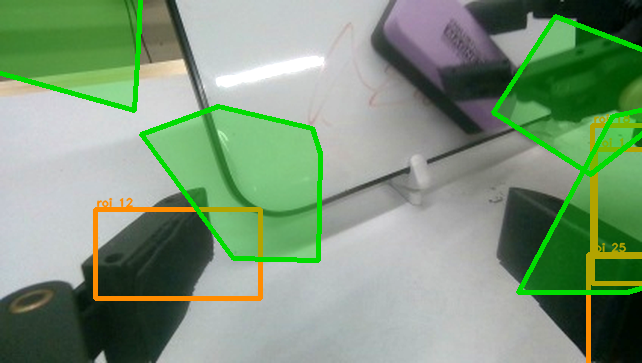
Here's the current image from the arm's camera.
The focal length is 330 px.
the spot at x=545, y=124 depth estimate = 29.7 cm
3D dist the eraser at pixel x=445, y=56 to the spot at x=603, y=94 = 8.4 cm
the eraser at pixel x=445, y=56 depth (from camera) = 20.4 cm
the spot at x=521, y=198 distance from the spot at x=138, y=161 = 25.3 cm
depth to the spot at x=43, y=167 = 23.6 cm
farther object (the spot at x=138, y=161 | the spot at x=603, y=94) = the spot at x=138, y=161
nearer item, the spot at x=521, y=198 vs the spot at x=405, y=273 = the spot at x=521, y=198
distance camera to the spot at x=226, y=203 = 22.2 cm
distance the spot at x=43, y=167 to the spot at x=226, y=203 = 14.0 cm
